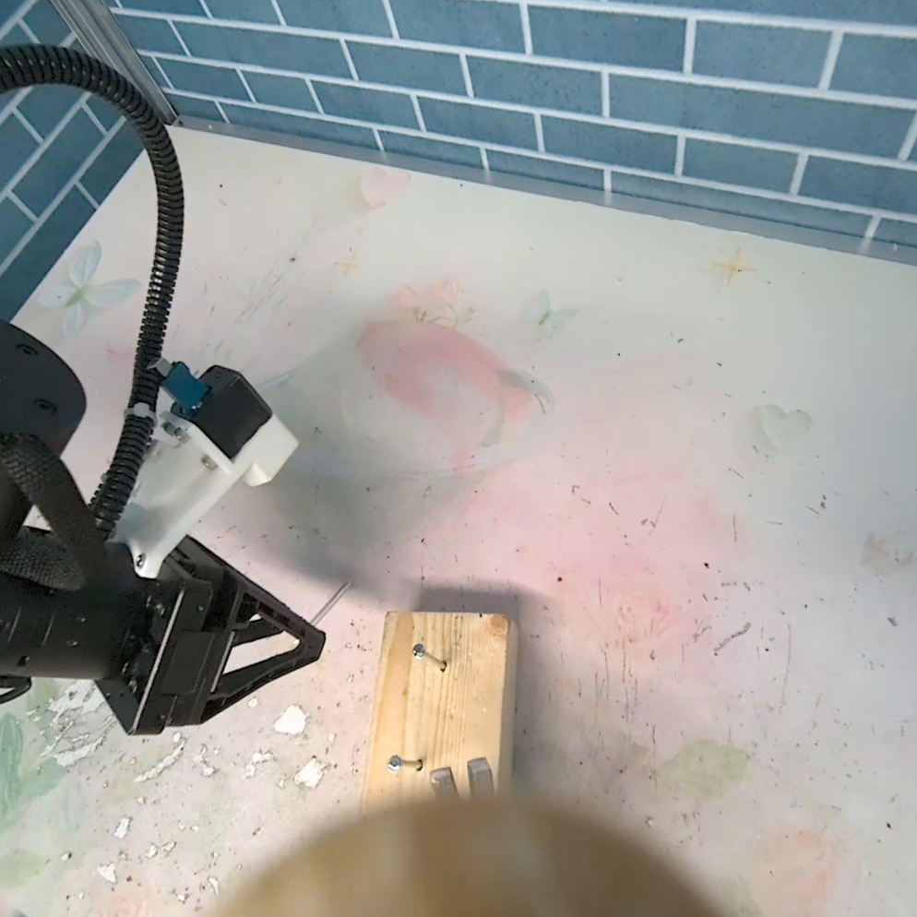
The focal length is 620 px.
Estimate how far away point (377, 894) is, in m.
0.23
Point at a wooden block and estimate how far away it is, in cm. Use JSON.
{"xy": [445, 715], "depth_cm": 35.1}
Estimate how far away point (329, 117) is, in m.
0.65
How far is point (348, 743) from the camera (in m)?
0.41
